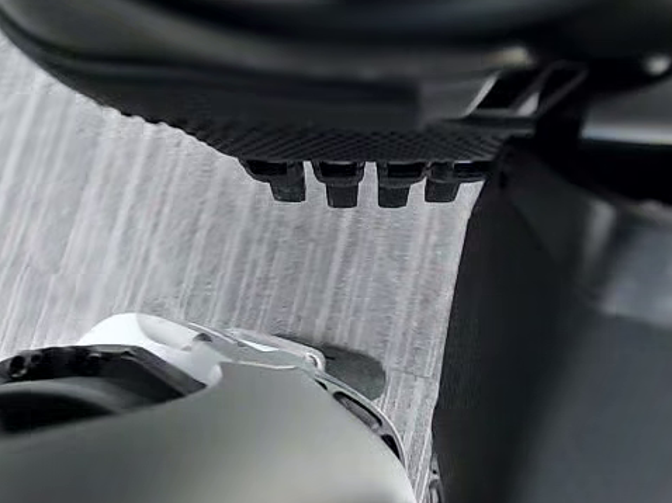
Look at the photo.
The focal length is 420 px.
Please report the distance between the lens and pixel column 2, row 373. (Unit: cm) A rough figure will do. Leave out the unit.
21
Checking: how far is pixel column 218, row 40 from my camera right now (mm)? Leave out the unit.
47
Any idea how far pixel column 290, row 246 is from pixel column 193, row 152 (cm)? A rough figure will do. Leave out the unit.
19
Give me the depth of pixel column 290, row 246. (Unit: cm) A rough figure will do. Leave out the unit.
62
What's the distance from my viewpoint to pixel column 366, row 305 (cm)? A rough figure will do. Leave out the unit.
61
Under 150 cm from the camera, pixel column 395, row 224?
yes
